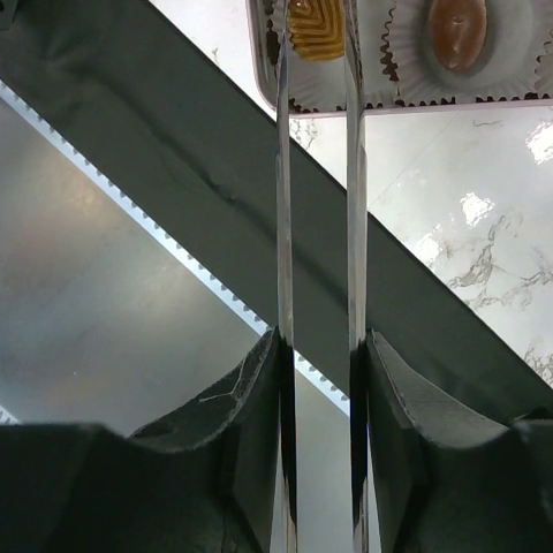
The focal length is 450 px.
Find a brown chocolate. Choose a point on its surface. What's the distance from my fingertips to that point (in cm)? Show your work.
Where the fingertips would meet: pixel (323, 340), depth ~ 14.9 cm
Brown chocolate: pixel (459, 22), depth ~ 19.3 cm
Forward = object depth - fingertip depth = 19.3 - 14.9 = 4.4 cm
Right of the fingertips ~ 5.8 cm
Down from the fingertips ~ -13.1 cm
Total distance = sqrt(forward**2 + right**2 + down**2) = sqrt(4.4**2 + 5.8**2 + (-13.1)**2) = 15.0 cm
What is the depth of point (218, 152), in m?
0.28
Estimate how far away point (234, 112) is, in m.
0.27
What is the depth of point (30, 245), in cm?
37.4
